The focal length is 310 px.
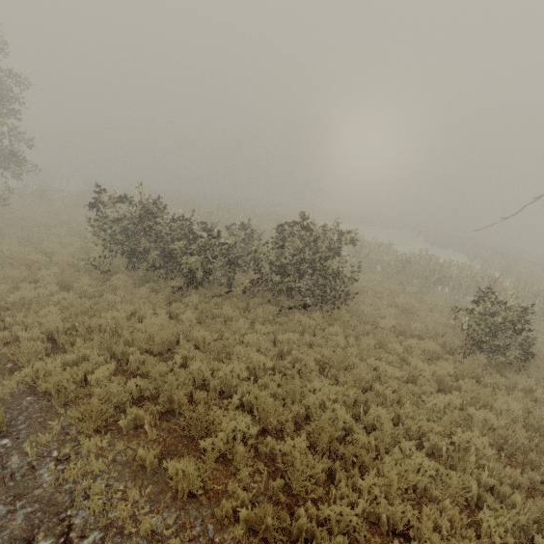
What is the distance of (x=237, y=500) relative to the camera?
4.40 meters

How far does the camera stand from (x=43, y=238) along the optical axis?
16363 mm

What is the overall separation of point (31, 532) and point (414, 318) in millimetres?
11221

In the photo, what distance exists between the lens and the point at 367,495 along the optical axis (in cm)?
444

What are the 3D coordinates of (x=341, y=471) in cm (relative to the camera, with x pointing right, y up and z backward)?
(113, -323, -484)

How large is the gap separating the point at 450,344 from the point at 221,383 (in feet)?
24.6

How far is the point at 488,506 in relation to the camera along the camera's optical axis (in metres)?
4.86

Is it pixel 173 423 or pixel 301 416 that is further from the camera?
pixel 301 416

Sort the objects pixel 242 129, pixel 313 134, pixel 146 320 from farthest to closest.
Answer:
pixel 242 129 → pixel 313 134 → pixel 146 320

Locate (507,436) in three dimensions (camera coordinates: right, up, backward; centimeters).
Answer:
(485, -339, -617)

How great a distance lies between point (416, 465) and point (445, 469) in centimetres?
87

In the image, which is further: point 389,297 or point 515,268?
point 515,268

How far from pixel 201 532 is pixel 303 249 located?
27.5 feet

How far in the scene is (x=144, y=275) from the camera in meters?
12.0

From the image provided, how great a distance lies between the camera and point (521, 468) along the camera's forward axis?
5750 mm

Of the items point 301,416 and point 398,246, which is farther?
point 398,246

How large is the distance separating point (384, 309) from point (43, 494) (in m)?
11.9

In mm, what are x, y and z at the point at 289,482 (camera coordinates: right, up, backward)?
(281, -3308, -4688)

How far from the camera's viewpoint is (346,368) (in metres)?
8.30

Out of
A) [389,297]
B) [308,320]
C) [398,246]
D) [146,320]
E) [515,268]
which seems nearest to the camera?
[146,320]

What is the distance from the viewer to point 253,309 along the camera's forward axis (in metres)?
11.0
